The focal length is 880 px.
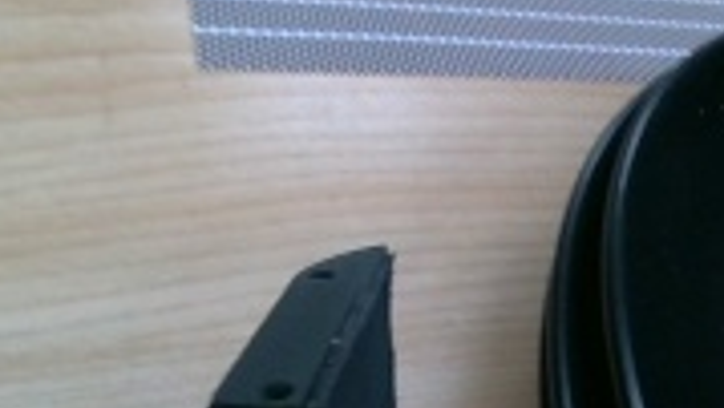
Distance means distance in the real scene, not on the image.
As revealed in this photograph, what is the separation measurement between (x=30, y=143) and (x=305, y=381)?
12.6 cm

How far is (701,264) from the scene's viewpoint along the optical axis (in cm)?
16.0

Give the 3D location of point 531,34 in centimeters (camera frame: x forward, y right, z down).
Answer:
(23.8, 4.6, -4.6)

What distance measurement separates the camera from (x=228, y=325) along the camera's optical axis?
0.543ft

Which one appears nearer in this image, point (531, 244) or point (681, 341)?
point (681, 341)

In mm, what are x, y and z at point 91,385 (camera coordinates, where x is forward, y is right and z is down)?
(154, -44, 31)

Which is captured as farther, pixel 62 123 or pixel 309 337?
pixel 62 123

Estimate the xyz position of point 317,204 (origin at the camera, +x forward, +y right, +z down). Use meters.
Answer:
(0.187, -0.008, 0.000)

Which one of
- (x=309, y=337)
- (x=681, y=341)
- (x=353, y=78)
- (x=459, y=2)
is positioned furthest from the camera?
(x=459, y=2)

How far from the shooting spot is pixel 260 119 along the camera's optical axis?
200 millimetres

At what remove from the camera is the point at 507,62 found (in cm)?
22.8

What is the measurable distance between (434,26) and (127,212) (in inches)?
3.76

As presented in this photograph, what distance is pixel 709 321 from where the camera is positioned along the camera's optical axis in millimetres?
155

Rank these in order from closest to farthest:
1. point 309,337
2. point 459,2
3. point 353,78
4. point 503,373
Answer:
point 309,337 < point 503,373 < point 353,78 < point 459,2

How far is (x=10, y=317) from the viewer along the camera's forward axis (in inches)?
6.30

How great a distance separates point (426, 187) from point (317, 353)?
0.12 m

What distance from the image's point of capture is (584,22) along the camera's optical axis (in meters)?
0.25

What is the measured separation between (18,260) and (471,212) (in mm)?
88

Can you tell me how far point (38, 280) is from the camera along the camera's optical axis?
0.17 m

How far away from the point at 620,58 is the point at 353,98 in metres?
0.08

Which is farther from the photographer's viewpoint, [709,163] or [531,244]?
[531,244]

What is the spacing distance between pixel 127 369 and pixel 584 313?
0.08 m

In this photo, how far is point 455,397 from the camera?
0.16m
